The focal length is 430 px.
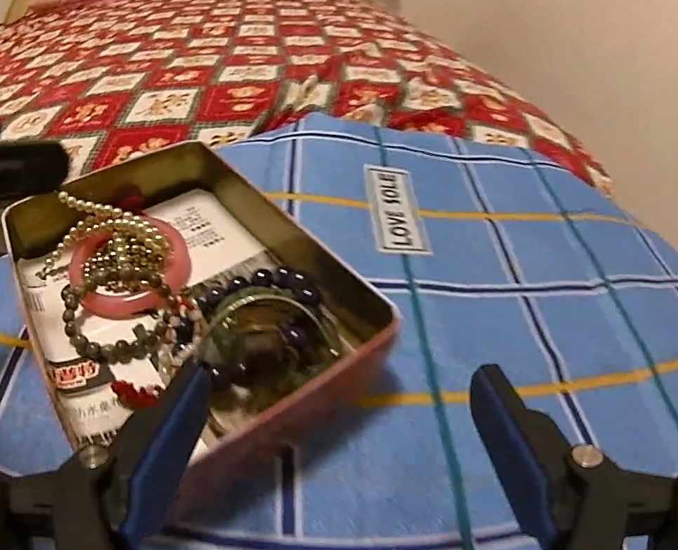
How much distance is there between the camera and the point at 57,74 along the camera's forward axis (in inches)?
22.56

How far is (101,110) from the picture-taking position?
429 mm

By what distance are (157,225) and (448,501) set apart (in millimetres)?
231

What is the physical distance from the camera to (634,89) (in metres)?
1.089

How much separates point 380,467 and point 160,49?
773mm

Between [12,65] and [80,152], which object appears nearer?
[80,152]

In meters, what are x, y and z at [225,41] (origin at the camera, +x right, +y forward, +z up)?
(-0.222, 0.729, 0.456)

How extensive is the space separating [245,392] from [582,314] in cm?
22.0

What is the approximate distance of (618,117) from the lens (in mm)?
1189

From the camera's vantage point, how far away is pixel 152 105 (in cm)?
44.1

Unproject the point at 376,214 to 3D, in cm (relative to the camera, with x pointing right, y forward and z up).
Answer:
(2.8, 31.3, 4.4)

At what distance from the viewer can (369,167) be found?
346 mm

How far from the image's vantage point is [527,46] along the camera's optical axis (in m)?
1.609

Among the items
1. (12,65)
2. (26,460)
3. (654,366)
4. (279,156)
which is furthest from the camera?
(12,65)

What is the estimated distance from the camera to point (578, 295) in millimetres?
270

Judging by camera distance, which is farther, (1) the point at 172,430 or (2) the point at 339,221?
(2) the point at 339,221

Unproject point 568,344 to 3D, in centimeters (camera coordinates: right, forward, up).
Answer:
(14.4, 23.9, -4.5)

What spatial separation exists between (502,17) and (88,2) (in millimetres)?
1921

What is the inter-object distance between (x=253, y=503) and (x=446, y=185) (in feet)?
0.934

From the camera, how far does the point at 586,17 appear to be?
121.5 cm

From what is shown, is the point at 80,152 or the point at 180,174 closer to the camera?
the point at 180,174

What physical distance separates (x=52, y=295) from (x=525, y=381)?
0.923 ft

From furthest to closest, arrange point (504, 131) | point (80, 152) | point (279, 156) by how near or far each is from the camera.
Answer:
1. point (504, 131)
2. point (80, 152)
3. point (279, 156)
